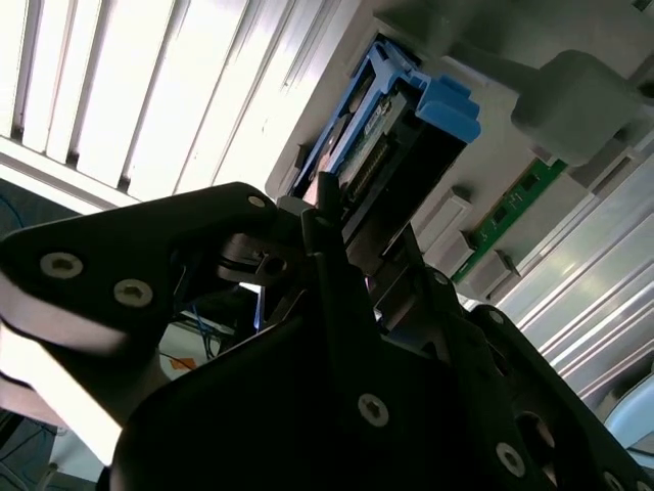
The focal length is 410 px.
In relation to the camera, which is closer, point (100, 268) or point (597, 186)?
point (100, 268)

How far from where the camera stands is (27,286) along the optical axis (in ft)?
0.204

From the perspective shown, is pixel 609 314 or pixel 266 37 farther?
pixel 609 314

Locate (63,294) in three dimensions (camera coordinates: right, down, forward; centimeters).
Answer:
(-4.2, 0.8, 6.4)

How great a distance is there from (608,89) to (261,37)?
0.652ft

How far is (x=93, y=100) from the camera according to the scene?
0.277m

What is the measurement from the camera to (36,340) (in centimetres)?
6.5

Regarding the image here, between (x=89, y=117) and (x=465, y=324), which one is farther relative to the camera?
(x=89, y=117)

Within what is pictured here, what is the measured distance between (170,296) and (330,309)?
0.031 meters

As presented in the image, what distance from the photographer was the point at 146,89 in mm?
272

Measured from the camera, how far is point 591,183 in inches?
10.30

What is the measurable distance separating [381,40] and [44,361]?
0.228 meters

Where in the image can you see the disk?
[393, 123]

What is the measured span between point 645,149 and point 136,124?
1.175ft

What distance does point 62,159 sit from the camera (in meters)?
0.300

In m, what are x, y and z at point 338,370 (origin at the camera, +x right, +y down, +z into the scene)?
(0.002, 0.022, 0.069)

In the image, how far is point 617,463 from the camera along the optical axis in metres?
0.086

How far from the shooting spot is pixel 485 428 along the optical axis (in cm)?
7.2
